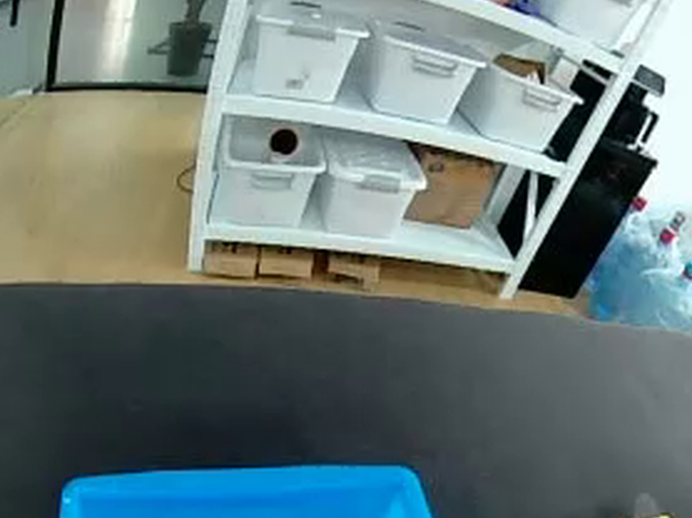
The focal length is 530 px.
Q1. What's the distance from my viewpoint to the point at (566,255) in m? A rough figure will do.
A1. 1.8 metres

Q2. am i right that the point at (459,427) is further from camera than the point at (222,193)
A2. No

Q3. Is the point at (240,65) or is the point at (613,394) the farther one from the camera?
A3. The point at (240,65)

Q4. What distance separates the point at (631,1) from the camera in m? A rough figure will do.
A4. 1.2 metres

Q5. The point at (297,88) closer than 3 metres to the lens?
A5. Yes

